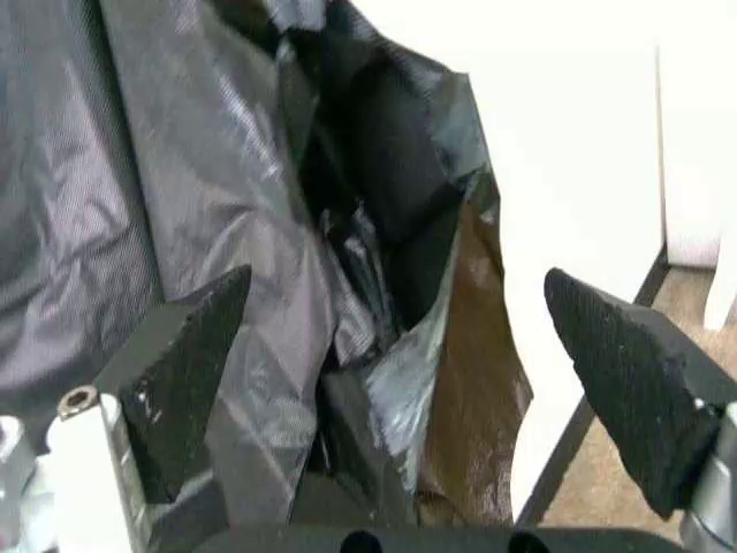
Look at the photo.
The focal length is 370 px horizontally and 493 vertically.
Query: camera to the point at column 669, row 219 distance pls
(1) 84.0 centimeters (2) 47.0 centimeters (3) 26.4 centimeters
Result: 1
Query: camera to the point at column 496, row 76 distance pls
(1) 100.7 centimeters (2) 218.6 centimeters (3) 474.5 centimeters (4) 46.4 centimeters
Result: 4
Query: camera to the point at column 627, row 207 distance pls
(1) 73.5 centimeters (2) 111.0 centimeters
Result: 1
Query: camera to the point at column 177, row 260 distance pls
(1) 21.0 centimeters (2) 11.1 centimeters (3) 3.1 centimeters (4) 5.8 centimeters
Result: 1
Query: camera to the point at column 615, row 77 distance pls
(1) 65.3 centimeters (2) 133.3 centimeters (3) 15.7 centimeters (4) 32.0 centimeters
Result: 1
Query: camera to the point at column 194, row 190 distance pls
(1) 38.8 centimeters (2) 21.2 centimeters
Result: 2
